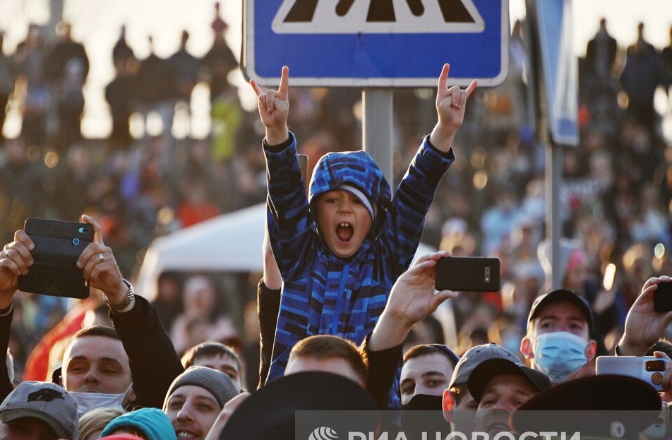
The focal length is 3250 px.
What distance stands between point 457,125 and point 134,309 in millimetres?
1718

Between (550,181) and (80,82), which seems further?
(80,82)

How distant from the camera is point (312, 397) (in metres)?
9.23

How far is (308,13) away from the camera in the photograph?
11927 mm

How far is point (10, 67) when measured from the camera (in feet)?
162

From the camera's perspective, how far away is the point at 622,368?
12527 millimetres

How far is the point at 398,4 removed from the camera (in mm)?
11877

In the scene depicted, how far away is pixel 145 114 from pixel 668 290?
3718 cm

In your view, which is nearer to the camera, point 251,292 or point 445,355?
point 445,355

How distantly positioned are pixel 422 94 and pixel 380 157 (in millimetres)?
38862

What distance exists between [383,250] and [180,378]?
1503 millimetres

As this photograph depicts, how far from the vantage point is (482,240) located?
4734cm

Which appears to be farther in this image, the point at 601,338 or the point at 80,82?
the point at 80,82

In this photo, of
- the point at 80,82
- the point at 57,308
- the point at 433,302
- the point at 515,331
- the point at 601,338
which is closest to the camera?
the point at 433,302

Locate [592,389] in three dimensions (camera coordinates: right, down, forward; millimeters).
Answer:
(749, 494, 9499)

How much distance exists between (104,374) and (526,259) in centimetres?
2223

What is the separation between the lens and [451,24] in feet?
39.2

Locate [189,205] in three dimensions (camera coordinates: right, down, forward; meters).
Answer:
(-2.21, -0.22, 49.10)

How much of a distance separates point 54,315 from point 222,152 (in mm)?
13356

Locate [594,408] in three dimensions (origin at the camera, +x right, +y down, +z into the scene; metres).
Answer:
(0.75, 0.55, 9.46)

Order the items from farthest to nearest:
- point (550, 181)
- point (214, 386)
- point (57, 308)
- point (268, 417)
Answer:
point (57, 308), point (550, 181), point (214, 386), point (268, 417)

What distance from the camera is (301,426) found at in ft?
29.7

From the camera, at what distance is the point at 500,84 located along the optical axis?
12.2 metres
